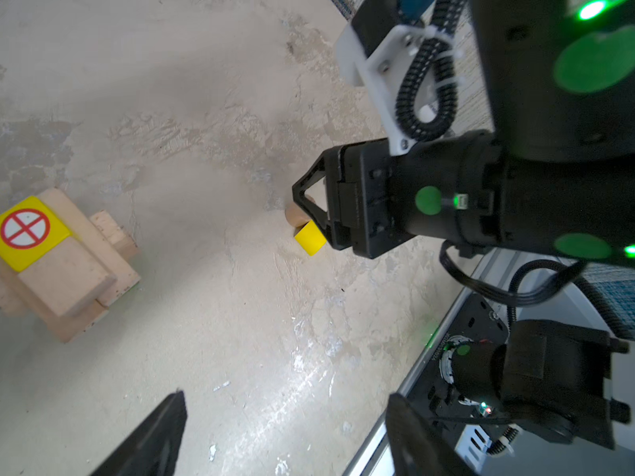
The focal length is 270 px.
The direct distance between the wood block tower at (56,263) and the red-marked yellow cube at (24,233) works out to 2.2 centimeters.
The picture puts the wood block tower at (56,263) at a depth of 12.6 centimeters.
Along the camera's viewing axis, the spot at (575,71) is 8.2 centimeters out.
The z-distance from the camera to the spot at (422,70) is 15.0 centimeters.
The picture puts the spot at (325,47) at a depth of 42.5 centimeters.
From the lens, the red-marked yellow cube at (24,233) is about 12.3 centimeters away.
